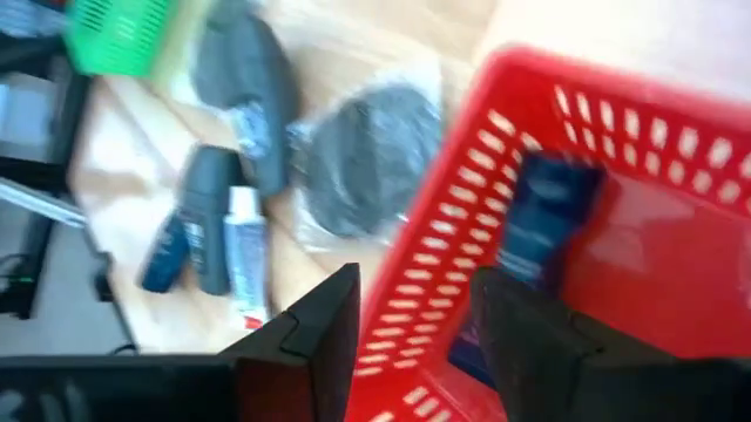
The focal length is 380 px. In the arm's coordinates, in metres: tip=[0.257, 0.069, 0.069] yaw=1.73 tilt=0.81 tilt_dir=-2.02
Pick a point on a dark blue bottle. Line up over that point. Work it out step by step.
Dark blue bottle: pixel (538, 223)
Going straight down, the gripper lands at: (509, 266)
Error right in the image ≈ 0.020 m
Error up in the image ≈ 0.017 m
Image right, in the arm's axes = (cos(yaw), sin(yaw)) = (cos(1.73), sin(1.73)) = (-0.159, 0.987)
Image up, in the arm's axes = (-sin(yaw), cos(yaw)) = (-0.987, -0.159)
Move = error right × image right + error up × image up = 0.020 × (-0.159, 0.987) + 0.017 × (-0.987, -0.159) = (-0.020, 0.017) m
Target = tip + move = (0.257, 0.069) + (-0.020, 0.017) = (0.237, 0.086) m
Distance to move = √((-0.020)² + 0.017²) = 0.026 m
Lined up before the move (within 0.02 m)? 0.026 ≥ 0.02, so no
